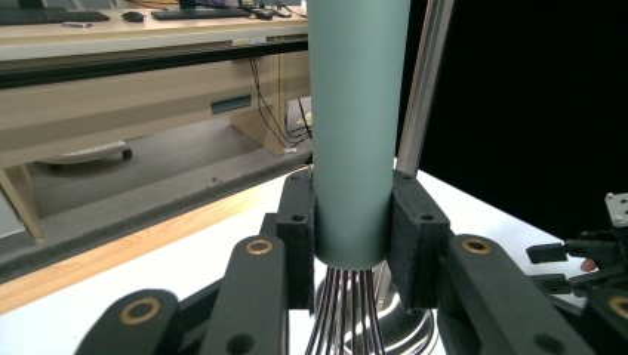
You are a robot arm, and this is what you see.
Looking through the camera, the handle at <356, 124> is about three inches away.
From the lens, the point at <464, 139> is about forty-eight inches away.
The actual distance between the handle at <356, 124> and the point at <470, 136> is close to fifty inches.
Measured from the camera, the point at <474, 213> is twenty-one inches away.
